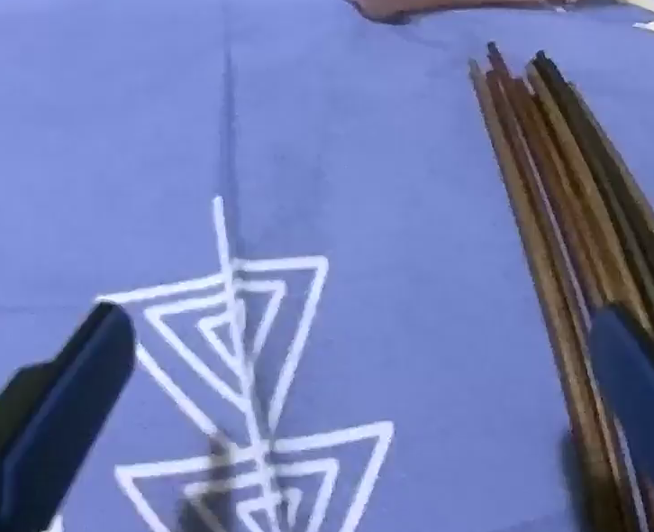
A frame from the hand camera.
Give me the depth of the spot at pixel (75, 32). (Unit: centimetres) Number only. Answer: 27.3
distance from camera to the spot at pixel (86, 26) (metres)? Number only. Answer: 0.277
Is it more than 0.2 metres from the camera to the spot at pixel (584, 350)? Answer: No
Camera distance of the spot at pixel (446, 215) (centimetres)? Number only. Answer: 20.6
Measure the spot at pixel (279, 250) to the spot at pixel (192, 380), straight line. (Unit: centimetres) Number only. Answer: 5.6
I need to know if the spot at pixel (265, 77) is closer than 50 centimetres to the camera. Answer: Yes
